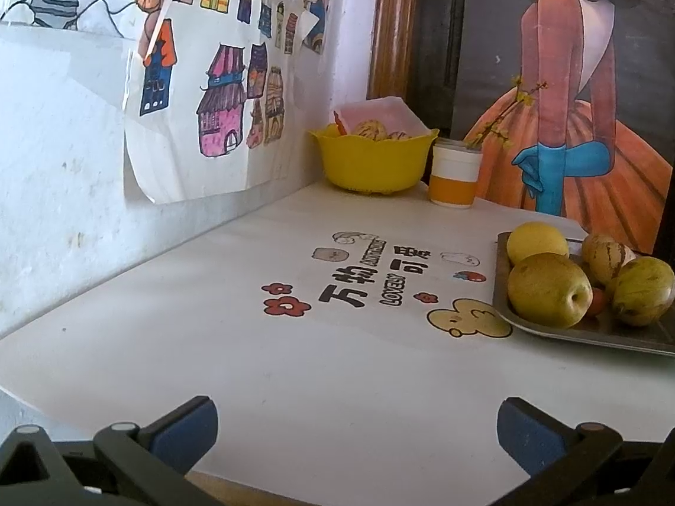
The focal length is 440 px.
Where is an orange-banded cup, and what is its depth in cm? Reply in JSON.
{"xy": [454, 174], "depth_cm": 65.5}
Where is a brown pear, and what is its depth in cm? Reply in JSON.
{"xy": [548, 290], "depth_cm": 26.6}
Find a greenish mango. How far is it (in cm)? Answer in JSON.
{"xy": [643, 290], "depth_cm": 28.0}
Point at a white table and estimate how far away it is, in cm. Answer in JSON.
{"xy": [236, 333], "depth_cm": 23.9}
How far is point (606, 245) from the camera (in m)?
0.382
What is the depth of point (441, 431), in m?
0.181
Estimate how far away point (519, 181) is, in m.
0.973
